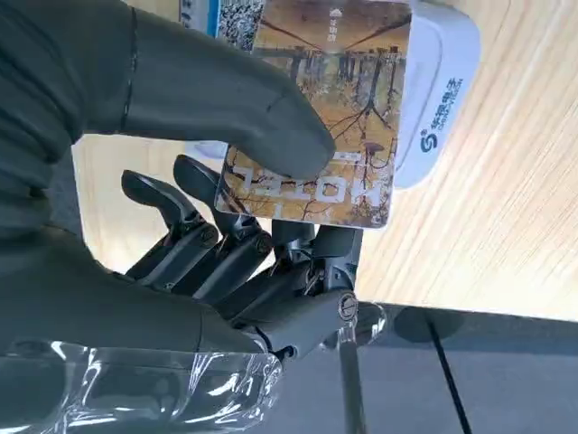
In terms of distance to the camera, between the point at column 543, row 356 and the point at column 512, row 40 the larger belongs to the point at column 543, row 356.
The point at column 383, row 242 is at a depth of 26.4 cm.
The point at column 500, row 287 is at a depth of 29.1 cm.
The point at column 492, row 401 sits 200.8 cm from the camera.
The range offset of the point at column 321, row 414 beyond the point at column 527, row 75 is 187.3 cm.
